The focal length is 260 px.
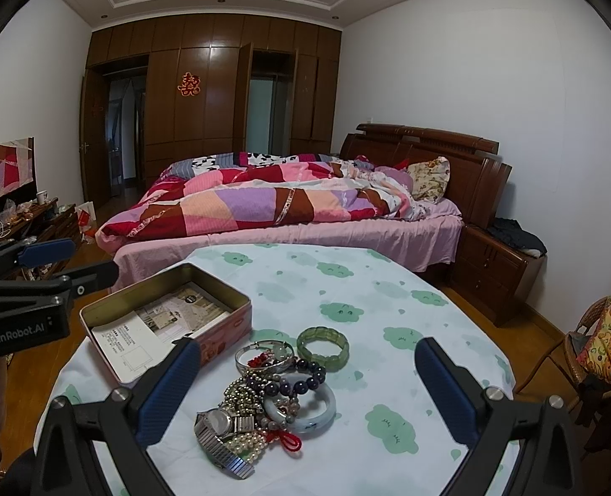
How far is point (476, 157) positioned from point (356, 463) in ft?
6.247

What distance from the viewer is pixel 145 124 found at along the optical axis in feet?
8.156

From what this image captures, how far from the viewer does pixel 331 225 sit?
3.810 ft

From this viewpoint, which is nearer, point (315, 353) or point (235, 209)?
point (315, 353)

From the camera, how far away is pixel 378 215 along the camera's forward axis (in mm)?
1316

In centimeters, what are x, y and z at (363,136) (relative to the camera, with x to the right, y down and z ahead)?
(64.1, -126.0, 265.6)

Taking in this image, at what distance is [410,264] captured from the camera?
135.1cm

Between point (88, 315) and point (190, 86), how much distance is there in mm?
3327

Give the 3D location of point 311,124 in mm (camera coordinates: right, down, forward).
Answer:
(82, -1746, 3349)

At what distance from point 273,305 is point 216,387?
164mm

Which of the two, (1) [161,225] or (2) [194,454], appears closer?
(2) [194,454]

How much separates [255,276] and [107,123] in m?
4.260

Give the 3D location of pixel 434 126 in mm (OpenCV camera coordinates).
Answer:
(1143, -1107, 1902)

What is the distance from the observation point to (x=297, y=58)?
268.6 cm

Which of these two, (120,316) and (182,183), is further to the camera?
(182,183)

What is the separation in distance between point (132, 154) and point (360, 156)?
4.057 m

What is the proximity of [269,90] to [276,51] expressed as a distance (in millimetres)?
941

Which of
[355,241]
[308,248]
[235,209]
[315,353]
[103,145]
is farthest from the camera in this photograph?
[103,145]

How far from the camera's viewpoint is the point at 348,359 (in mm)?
290

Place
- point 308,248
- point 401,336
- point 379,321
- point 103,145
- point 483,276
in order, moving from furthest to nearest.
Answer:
point 103,145
point 483,276
point 308,248
point 379,321
point 401,336

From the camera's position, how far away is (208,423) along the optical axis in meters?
0.188

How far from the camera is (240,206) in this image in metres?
1.013

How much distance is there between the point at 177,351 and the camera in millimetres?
87
